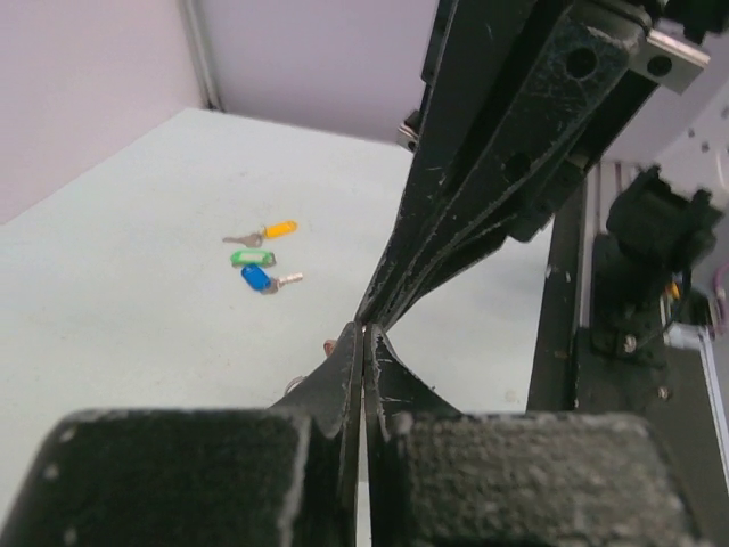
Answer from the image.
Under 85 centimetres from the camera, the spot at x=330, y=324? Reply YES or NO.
YES.
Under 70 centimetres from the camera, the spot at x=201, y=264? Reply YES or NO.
YES.
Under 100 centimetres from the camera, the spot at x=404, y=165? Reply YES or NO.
YES.
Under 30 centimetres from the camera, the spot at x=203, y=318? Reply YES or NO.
NO.
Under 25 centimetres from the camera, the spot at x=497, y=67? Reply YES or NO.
YES.
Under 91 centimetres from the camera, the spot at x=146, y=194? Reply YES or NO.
YES.
